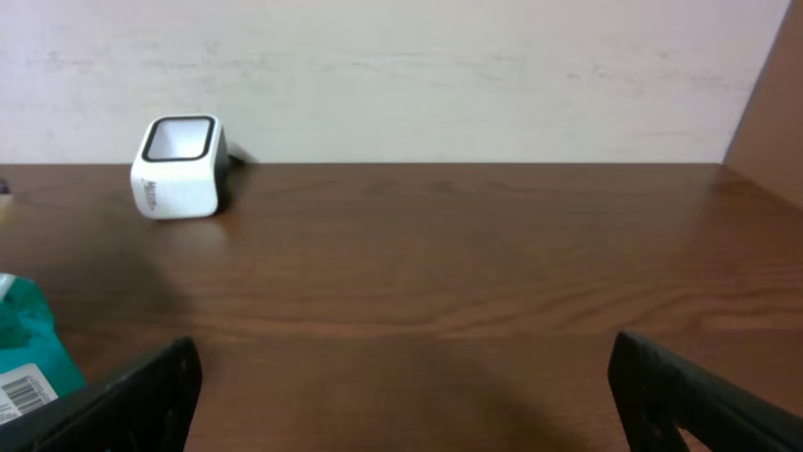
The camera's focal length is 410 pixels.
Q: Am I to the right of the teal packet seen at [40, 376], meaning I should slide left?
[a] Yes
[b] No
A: a
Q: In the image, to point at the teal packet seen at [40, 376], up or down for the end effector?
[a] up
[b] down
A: b
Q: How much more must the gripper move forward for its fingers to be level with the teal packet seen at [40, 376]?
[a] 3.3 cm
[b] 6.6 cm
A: b
